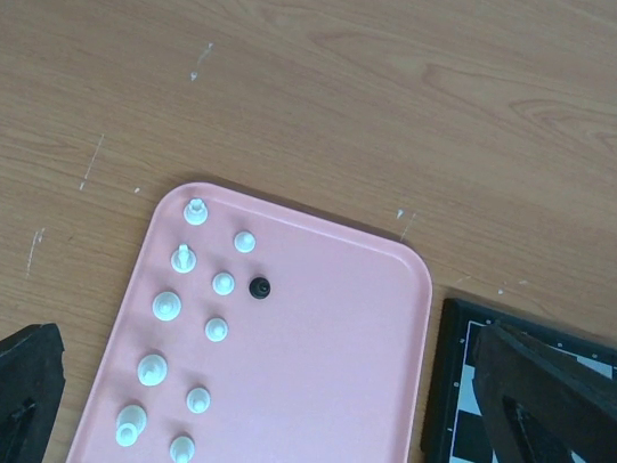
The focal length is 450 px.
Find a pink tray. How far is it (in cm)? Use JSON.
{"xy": [311, 376], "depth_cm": 32.1}
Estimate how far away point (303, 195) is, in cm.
36.0
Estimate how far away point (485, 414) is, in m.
0.090
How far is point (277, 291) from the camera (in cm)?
33.3
